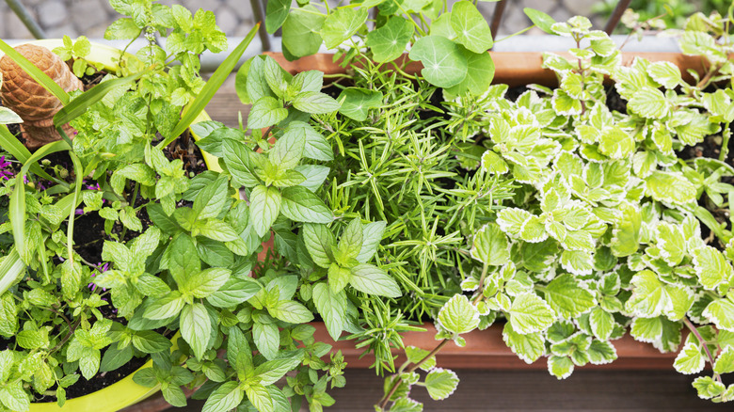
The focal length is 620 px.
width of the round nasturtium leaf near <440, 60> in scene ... 0.042 m
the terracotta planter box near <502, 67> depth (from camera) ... 0.521 m
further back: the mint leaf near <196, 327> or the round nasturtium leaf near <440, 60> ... the round nasturtium leaf
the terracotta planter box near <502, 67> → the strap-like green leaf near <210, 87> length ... 0.256 m
